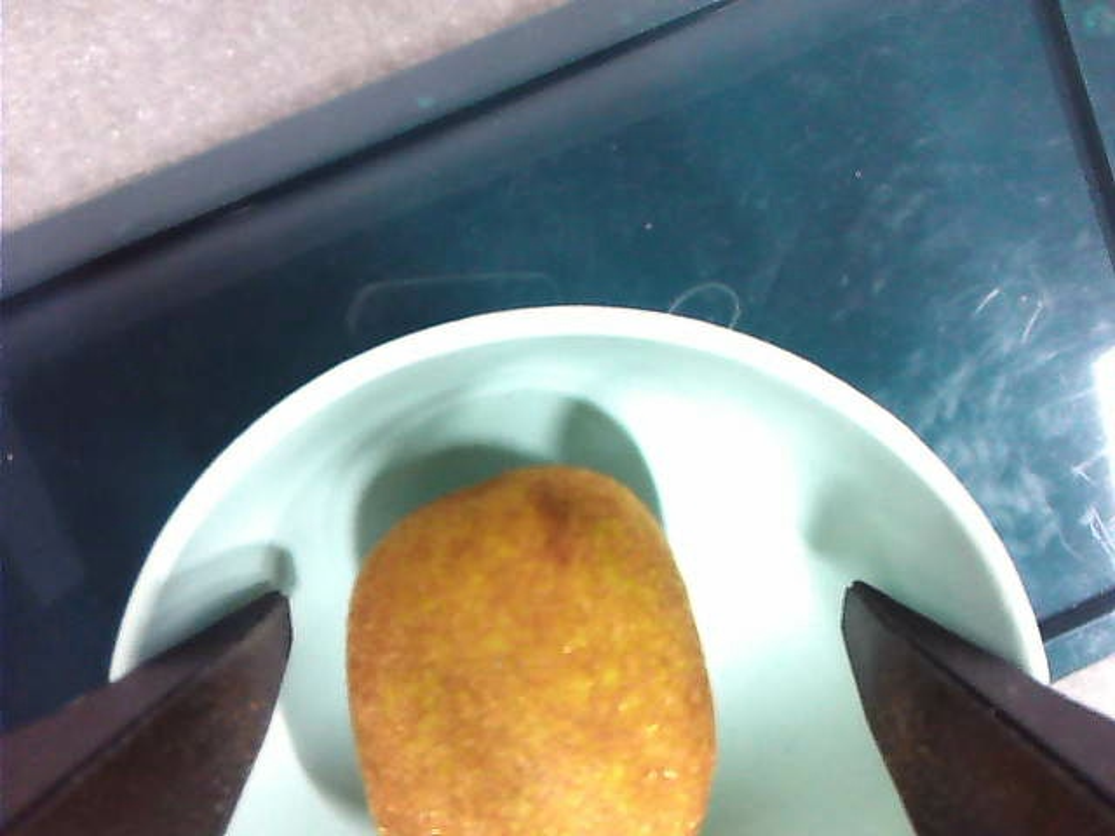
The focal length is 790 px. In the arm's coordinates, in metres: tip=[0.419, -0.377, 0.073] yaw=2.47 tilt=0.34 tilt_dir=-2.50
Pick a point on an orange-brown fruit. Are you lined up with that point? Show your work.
Orange-brown fruit: pixel (532, 653)
Going straight down, the gripper lands at: (577, 608)
Gap right in the picture: about -0.007 m
Gap up in the picture: about -0.002 m
Picture right, in the arm's axes = (cos(yaw), sin(yaw)) = (cos(2.47), sin(2.47)) = (-0.783, 0.622)
Picture up, in the arm's axes = (-sin(yaw), cos(yaw)) = (-0.622, -0.783)
Move = gap right * picture right + gap up * picture up = -0.007 * (-0.783, 0.622) + (-0.002) * (-0.622, -0.783) = (0.007, -0.003) m
Target = tip + move = (0.419, -0.377) + (0.007, -0.003) = (0.426, -0.380) m
Length of the move = sqrt(0.007^2 + (-0.003)^2) = 0.008 m
Lined up (within 0.02 m)? 0.008 < 0.02, so yes
